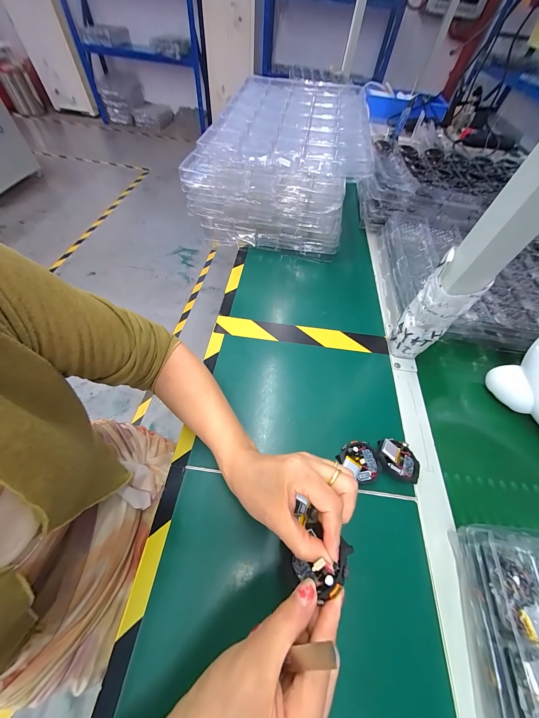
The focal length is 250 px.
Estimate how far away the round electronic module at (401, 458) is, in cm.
30.9
